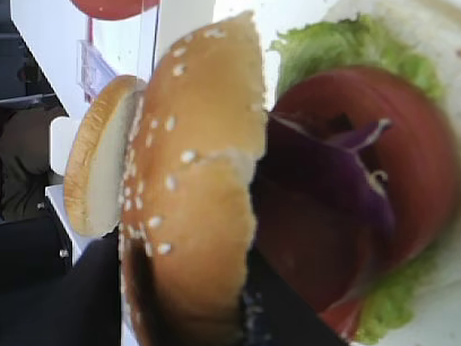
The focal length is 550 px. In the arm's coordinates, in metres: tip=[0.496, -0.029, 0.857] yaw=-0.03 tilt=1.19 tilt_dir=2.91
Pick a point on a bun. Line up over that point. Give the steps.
Bun: pixel (193, 171)
Where the gripper would land: (447, 234)
Error right in the image ≈ 0.022 m, after correcting for the viewing angle (in raw pixels, the point is left of the landing spot)
Error up in the image ≈ 0.032 m
Image right, in the arm's axes = (cos(yaw), sin(yaw)) = (cos(-0.03), sin(-0.03)) = (1.000, -0.030)
Image up, in the arm's axes = (-sin(yaw), cos(yaw)) = (0.030, 1.000)
Move = error right × image right + error up × image up = 0.022 × (1.000, -0.030) + 0.032 × (0.030, 1.000) = (0.023, 0.031) m
Target = tip + move = (0.496, -0.029) + (0.023, 0.031) = (0.519, 0.002) m
Distance to move = √(0.023² + 0.031²) = 0.039 m
Already lined up (within 0.02 m)? 0.039 ≥ 0.02, so no
